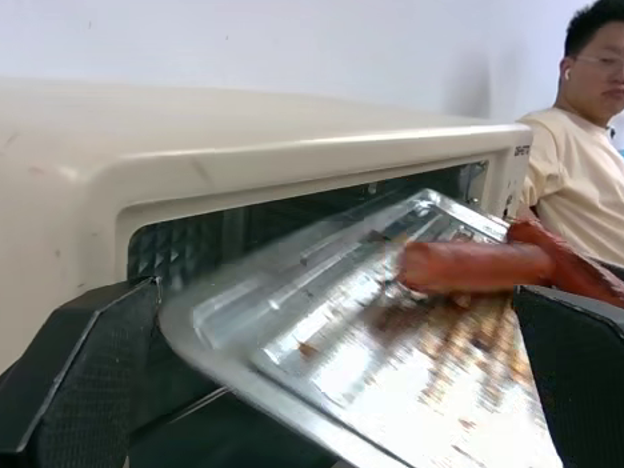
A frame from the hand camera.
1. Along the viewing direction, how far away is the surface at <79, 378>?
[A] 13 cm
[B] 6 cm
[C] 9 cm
[B] 6 cm
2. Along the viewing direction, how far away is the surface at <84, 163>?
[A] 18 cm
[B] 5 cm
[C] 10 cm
[C] 10 cm
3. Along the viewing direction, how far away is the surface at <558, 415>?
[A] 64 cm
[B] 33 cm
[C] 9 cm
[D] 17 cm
[C] 9 cm
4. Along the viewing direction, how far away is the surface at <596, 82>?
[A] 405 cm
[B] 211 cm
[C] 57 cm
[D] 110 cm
[D] 110 cm
